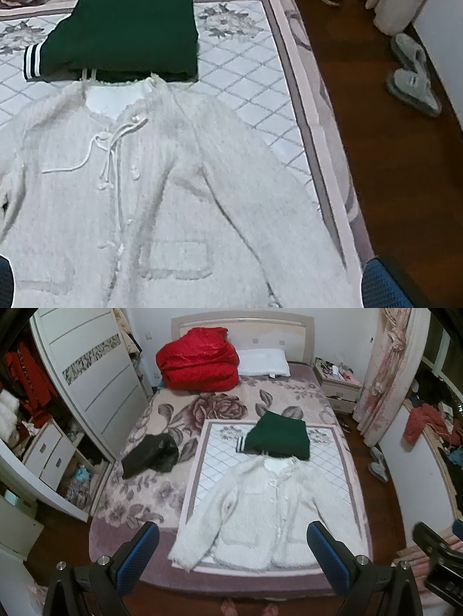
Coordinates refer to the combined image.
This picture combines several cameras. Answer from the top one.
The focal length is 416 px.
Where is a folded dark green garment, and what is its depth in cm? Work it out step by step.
Pixel: (124, 38)
Endpoints: (54, 27), (197, 30)
Apparent span = sqrt((197 - 54)^2 + (30 - 27)^2) = 143 px
Physical span: about 32.0 cm
Distance = focal length * physical span / apparent span = 416 * 32.0 / 143 = 93.1 cm
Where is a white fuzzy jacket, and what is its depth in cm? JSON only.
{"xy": [124, 213], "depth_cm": 73.6}
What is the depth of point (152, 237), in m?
0.718
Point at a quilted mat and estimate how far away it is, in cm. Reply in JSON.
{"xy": [245, 78], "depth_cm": 90.2}
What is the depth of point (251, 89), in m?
0.889
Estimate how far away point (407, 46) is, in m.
1.509
